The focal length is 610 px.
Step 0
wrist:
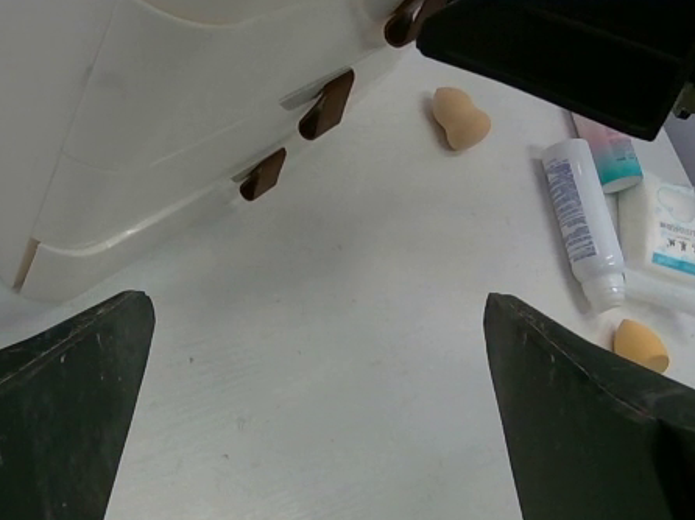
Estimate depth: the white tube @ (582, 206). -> It's about 54.1 cm away.
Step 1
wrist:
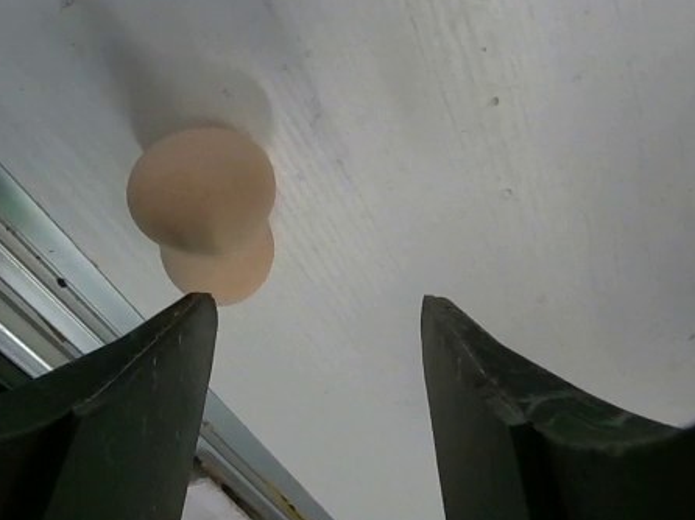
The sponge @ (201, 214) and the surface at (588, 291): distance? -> 15.5 cm or so.
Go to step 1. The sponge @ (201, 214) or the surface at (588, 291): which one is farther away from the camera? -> Farther: the surface at (588, 291)
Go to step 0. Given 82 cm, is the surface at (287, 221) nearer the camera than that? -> yep
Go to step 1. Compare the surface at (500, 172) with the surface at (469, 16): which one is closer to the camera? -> It's the surface at (469, 16).
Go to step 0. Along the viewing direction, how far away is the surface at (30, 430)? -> The depth is 9.4 cm.
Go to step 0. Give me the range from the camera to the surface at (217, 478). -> Roughly 32.8 cm from the viewpoint.
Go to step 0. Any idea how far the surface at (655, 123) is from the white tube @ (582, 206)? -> Straight line: 36.9 cm.
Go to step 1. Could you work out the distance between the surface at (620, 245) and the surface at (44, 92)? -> About 19.5 cm apart.
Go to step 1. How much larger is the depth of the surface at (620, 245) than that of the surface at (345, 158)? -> The surface at (620, 245) is farther by 3.7 cm.
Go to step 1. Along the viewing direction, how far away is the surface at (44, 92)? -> It's about 16.1 cm away.
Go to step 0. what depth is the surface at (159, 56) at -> 14.7 cm, roughly.
